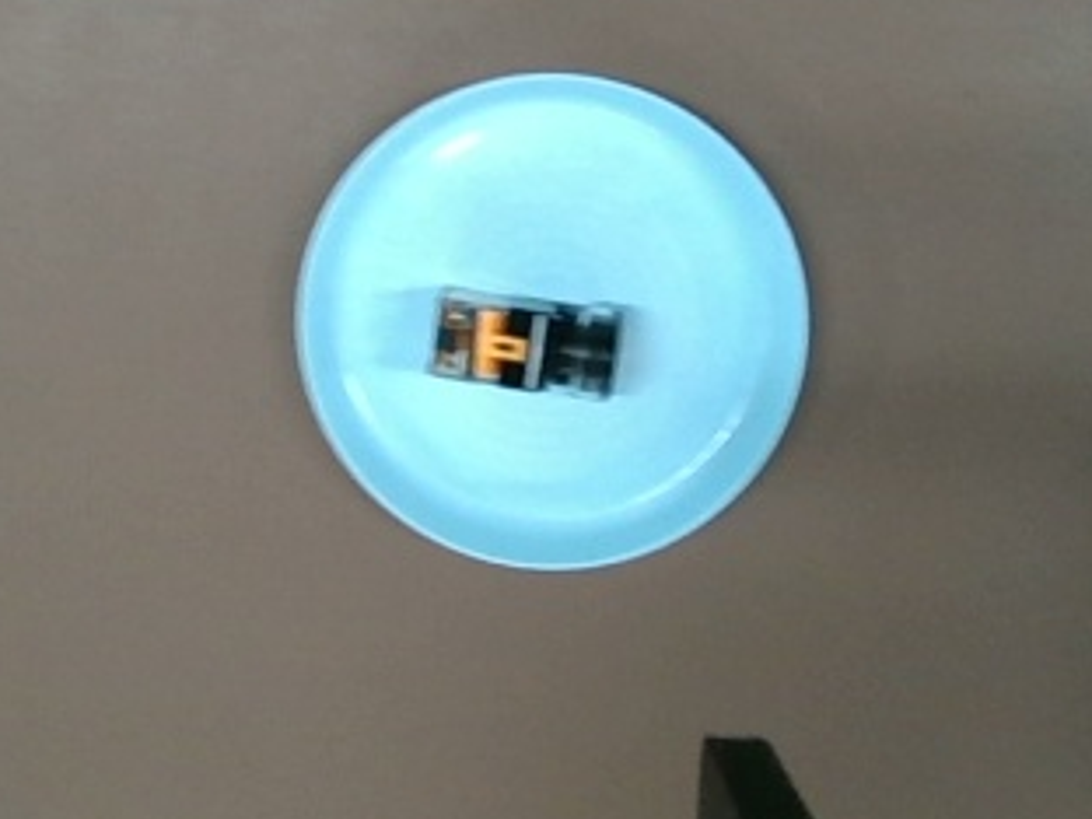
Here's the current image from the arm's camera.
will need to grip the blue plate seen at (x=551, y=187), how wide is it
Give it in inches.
Approximately 7 in
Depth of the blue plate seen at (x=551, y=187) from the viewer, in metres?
Approximately 0.50 m
